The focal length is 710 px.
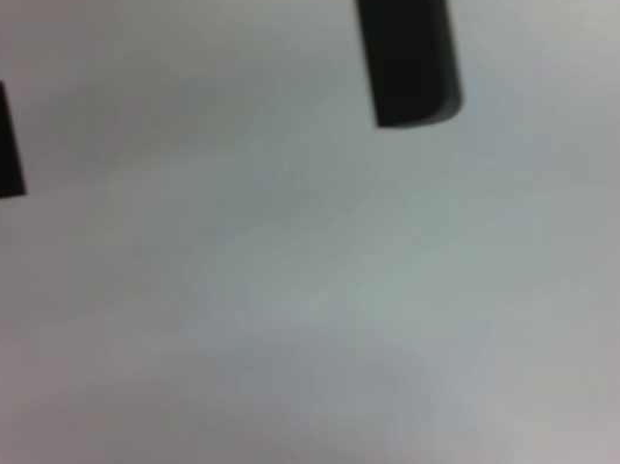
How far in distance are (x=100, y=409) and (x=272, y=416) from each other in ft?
0.175

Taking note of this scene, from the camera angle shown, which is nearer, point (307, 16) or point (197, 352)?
point (197, 352)

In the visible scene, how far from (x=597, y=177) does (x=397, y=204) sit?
0.223 feet

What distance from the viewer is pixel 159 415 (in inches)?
8.66

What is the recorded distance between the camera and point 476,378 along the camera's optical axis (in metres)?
0.224

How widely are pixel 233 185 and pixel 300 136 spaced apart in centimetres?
2.9

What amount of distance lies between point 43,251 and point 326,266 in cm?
9.3

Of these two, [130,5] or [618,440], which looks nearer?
[618,440]

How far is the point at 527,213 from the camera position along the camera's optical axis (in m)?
0.239

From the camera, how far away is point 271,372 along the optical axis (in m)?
0.224

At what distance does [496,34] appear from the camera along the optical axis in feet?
0.846

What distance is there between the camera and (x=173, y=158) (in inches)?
9.58

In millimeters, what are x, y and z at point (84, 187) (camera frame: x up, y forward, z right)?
(15, 240, -76)

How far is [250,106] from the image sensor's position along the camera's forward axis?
0.249 metres

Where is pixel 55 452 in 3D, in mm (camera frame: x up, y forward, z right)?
(-67, 217, -78)

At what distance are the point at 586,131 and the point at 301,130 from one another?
3.86 inches

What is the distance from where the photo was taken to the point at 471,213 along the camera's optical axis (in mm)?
239

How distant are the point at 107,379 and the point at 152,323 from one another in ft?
0.072

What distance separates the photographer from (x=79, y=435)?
218mm

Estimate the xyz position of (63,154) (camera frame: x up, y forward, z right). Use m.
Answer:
(0.027, 0.243, -0.084)
